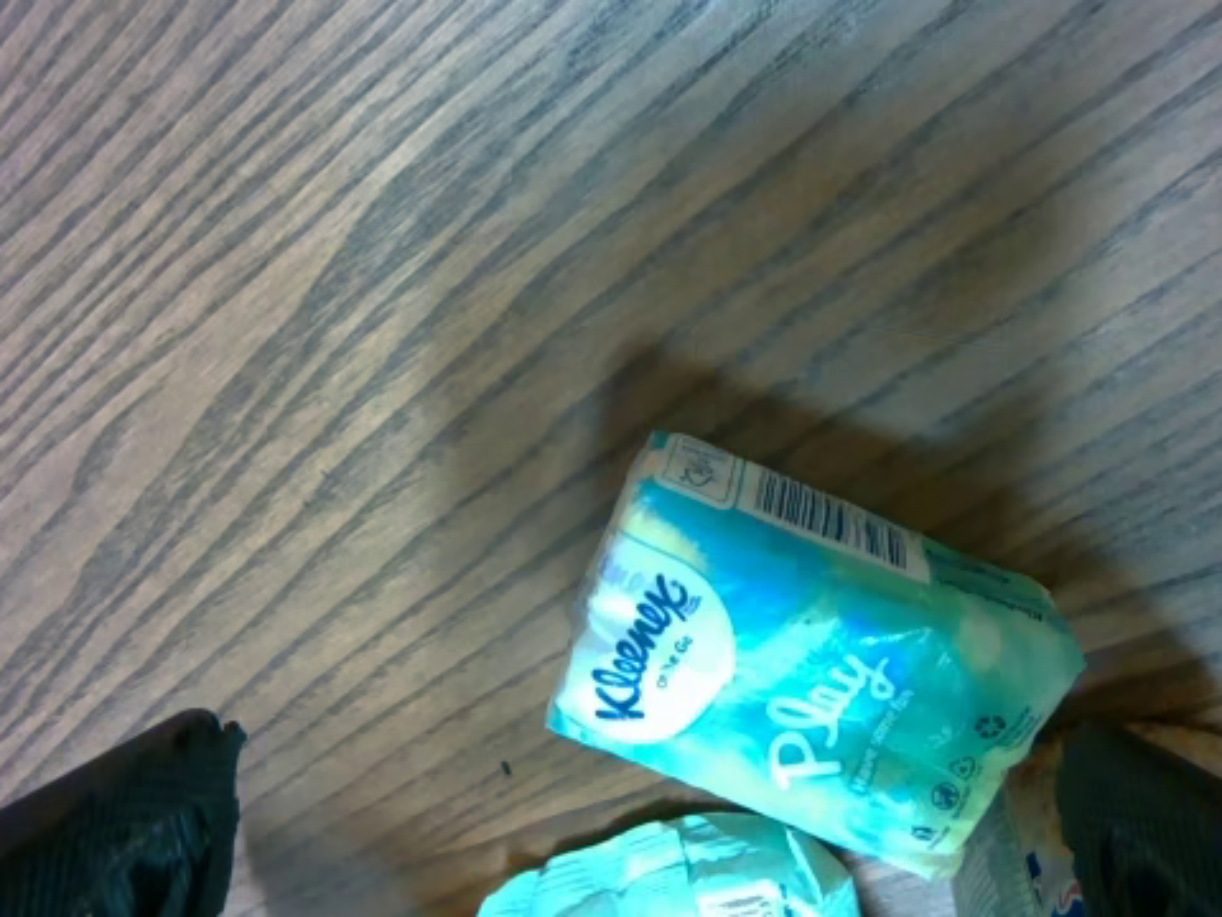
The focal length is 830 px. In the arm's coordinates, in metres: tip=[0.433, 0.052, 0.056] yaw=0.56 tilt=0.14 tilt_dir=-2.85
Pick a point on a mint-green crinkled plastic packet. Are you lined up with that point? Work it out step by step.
Mint-green crinkled plastic packet: pixel (818, 666)
Where the gripper would land: (697, 598)
Gap right in the picture ≈ 0.019 m
Gap up in the picture ≈ -0.011 m
Picture right, in the arm's axes = (cos(yaw), sin(yaw)) = (cos(0.56), sin(0.56)) = (0.847, 0.531)
Picture up, in the arm's axes = (-sin(yaw), cos(yaw)) = (-0.531, 0.847)
Move = gap right × picture right + gap up × picture up = 0.019 × (0.847, 0.531) + (-0.011) × (-0.531, 0.847) = (0.022, 0.001) m
New position = tip + move = (0.433, 0.052) + (0.022, 0.001) = (0.455, 0.053) m
Length of the move = √(0.022² + 0.001²) = 0.022 m
Lined up (within 0.02 m)? 0.022 ≥ 0.02, so no
